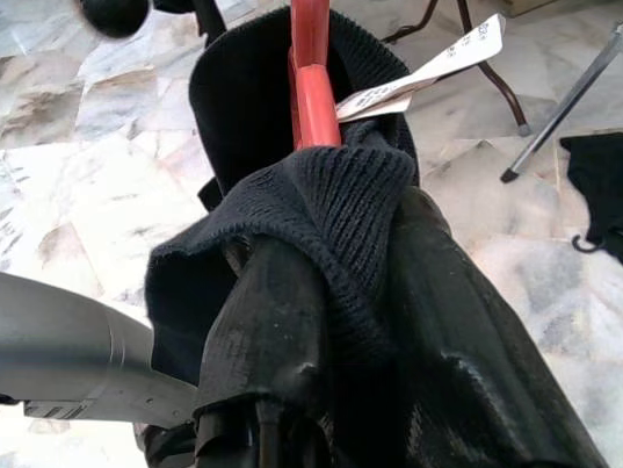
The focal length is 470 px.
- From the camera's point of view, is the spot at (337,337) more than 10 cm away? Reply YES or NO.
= NO
